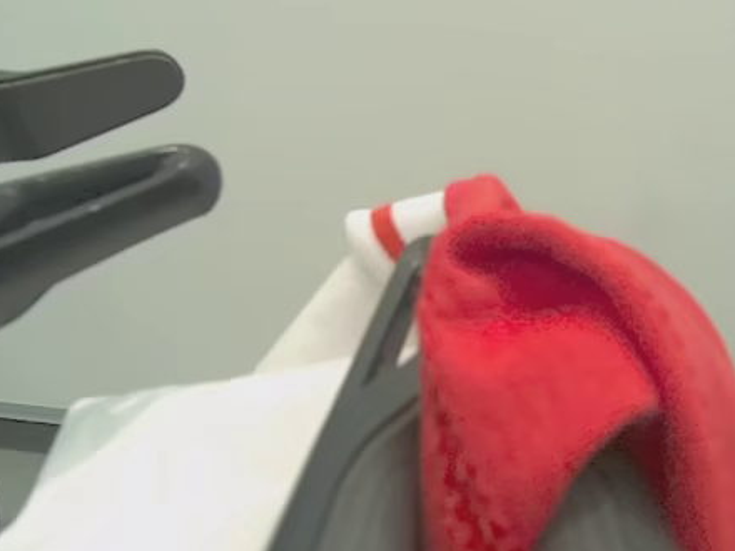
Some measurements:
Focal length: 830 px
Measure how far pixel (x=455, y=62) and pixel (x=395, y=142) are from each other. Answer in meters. 0.089
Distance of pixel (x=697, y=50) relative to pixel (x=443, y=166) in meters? 0.229
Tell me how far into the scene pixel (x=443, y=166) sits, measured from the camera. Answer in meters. 0.702
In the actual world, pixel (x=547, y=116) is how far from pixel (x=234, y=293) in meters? 0.346
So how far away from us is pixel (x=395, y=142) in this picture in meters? 0.706
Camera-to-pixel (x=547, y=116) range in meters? 0.663
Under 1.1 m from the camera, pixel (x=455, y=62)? yes
